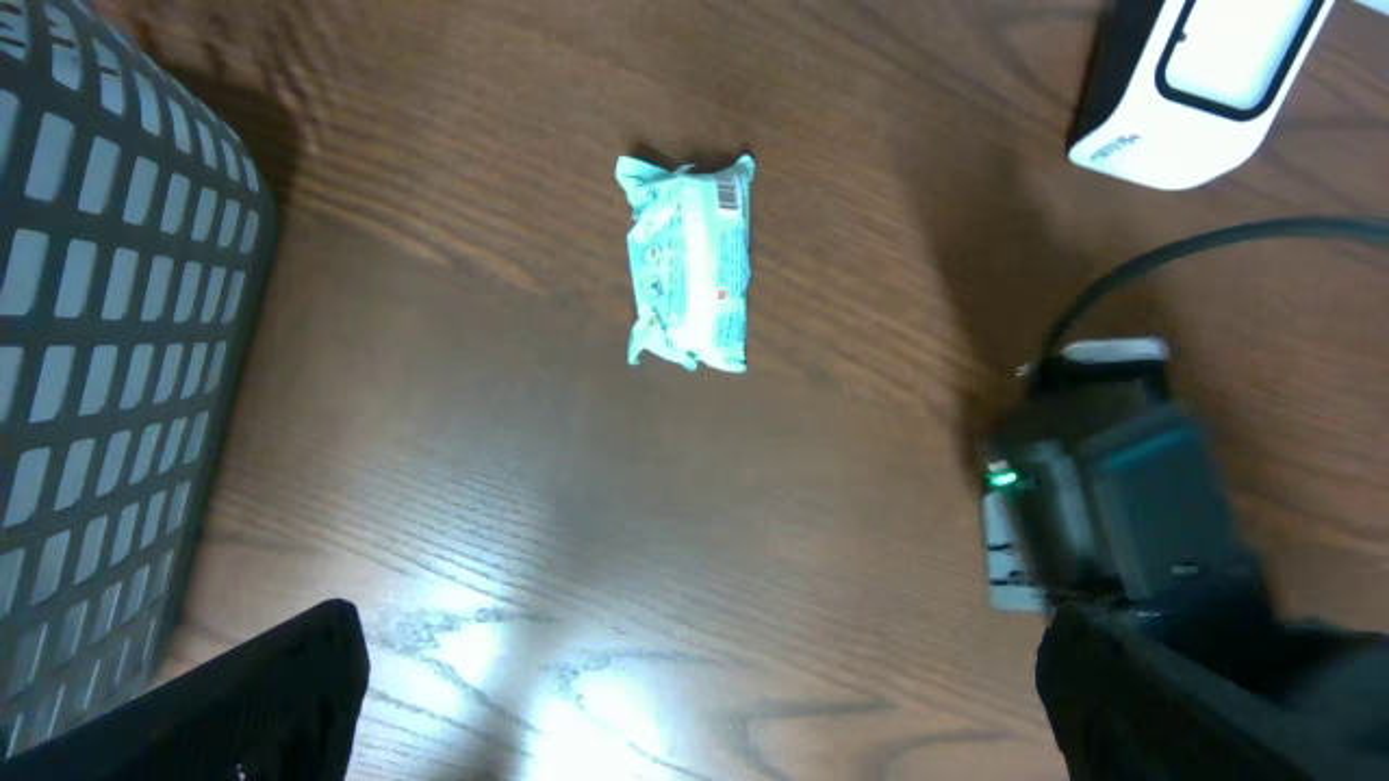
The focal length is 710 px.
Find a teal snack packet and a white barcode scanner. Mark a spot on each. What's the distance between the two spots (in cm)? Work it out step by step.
Teal snack packet: at (691, 209), depth ≈ 38.4 cm
White barcode scanner: at (1199, 57), depth ≈ 37.1 cm
Gap across the image ≈ 28.2 cm
Depth gap = 38.4 − 37.1 = 1.3 cm
Total distance = √(gap across the image² + depth gap²) = √(28.2² + 1.3²) = 28.2 cm
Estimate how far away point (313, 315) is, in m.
0.405
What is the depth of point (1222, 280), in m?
0.461
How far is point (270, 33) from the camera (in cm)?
39.7
